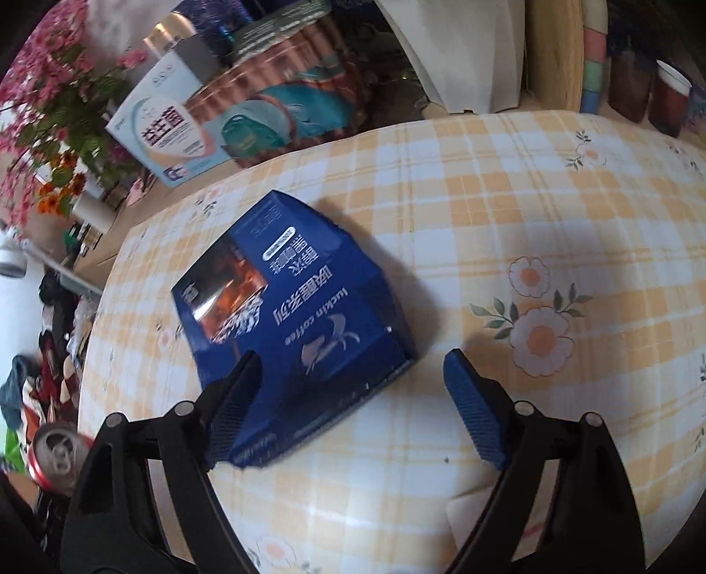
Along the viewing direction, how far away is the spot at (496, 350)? 4.9 inches
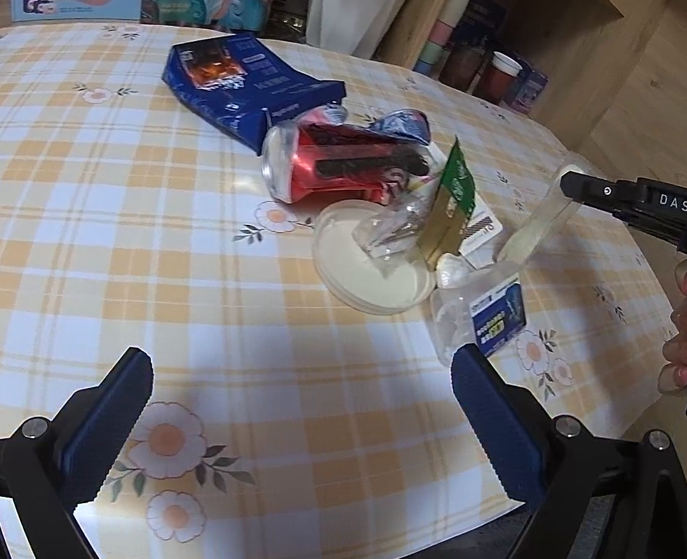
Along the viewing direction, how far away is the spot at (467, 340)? 8.7 inches
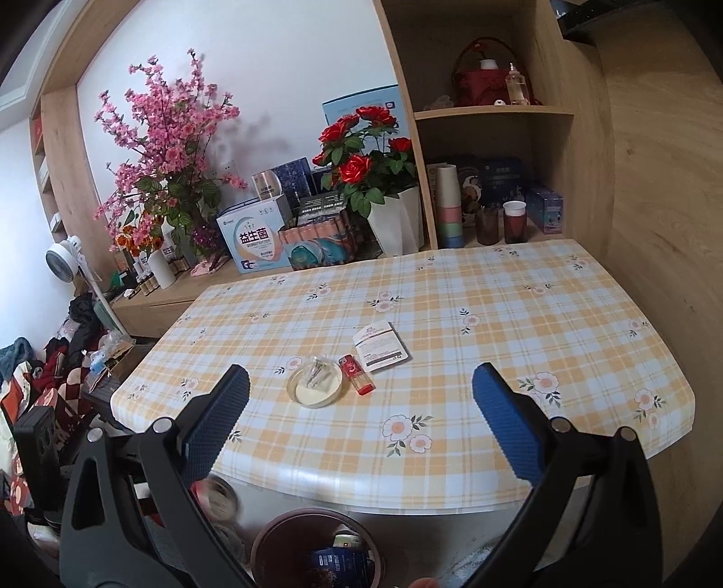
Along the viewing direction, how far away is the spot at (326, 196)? 34.9 inches
